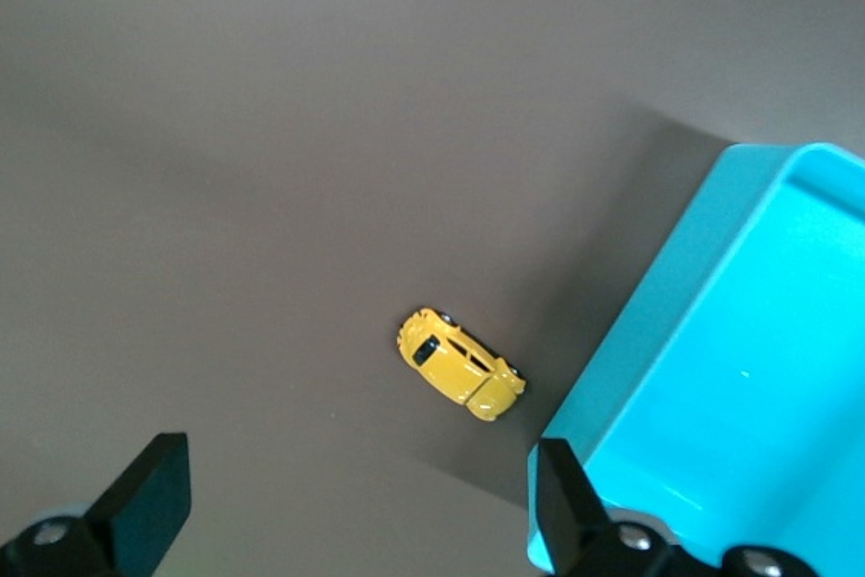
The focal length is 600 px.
<question>Need the yellow beetle car's length. (Unit: cm) Tell me briefly.</question>
<answer>The longest side of the yellow beetle car is approximately 10.4 cm.</answer>
<question>Width across the yellow beetle car, please. (Unit: cm) Tell me briefly.</question>
<answer>To grasp the yellow beetle car, the gripper must open about 4.7 cm.</answer>
<question>Let me know the depth of the yellow beetle car. (Unit: cm) Tell me briefly.</question>
<answer>The z-distance from the camera to the yellow beetle car is 44.3 cm.</answer>
